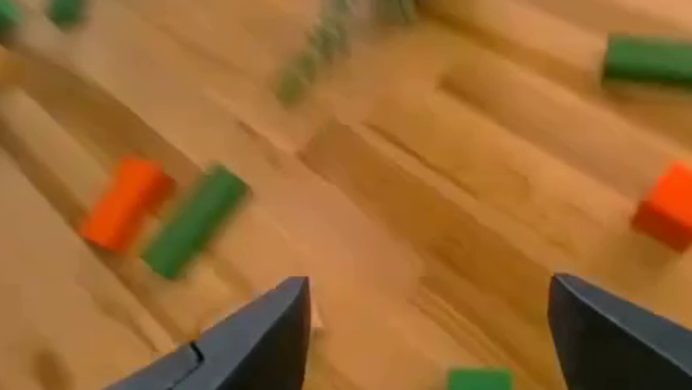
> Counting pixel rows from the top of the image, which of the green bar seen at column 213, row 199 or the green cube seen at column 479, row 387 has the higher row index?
the green cube
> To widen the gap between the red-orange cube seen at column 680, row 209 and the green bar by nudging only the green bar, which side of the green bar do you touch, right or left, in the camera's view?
right
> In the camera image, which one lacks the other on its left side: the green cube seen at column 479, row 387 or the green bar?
the green bar
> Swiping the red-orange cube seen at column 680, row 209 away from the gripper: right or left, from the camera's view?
right
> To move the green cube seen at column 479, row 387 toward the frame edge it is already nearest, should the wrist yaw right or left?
left
